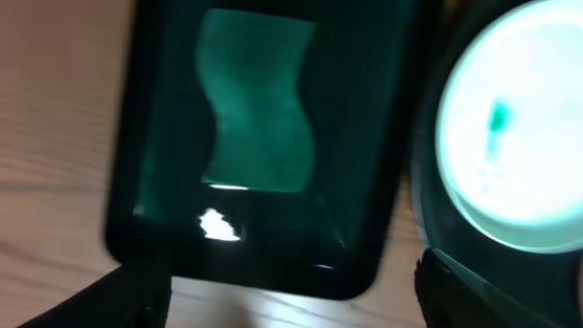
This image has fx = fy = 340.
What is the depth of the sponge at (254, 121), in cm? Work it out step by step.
True size ≈ 12.5 cm
Edge pixels: (254, 14), (254, 189)
Size in pixels = 189 - 14 = 175 px
Depth = focal length × true size / size in pixels = 340 × 12.5 / 175 = 24.3 cm
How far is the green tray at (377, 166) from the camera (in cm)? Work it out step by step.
True size ≈ 20.9 cm
Edge pixels: (125, 89), (409, 130)
Size in pixels = √((409 - 125)² + (130 - 89)²) = 287 px
Depth = focal length × true size / size in pixels = 340 × 20.9 / 287 = 24.8 cm
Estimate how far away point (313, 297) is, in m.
0.258
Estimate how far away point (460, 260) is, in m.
0.275
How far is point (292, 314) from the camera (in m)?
0.276
